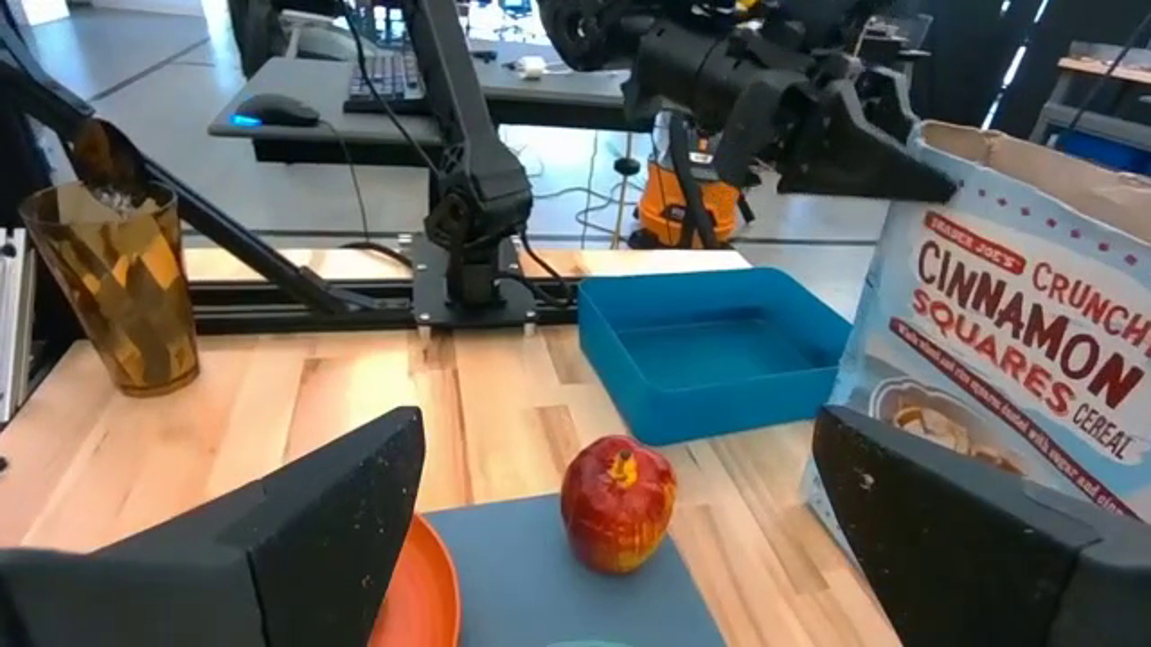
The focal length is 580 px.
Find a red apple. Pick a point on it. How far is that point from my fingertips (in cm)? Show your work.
Where the fingertips would meet: at (629, 426), depth: about 10.9 cm
Red apple: at (617, 493), depth: about 34.3 cm
Ahead = object depth - fingertip depth = 34.3 - 10.9 = 23.4 cm
Right of the fingertips: about 1.6 cm
Down from the fingertips: about 7.9 cm
Straight-line distance = sqrt(ahead^2 + right^2 + down^2) = sqrt(23.4^2 + 1.6^2 + 7.9^2) = 24.7 cm
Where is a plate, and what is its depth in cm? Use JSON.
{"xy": [418, 590], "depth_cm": 33.9}
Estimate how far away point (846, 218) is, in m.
3.706
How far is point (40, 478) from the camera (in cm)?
39.9
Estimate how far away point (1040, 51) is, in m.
4.093
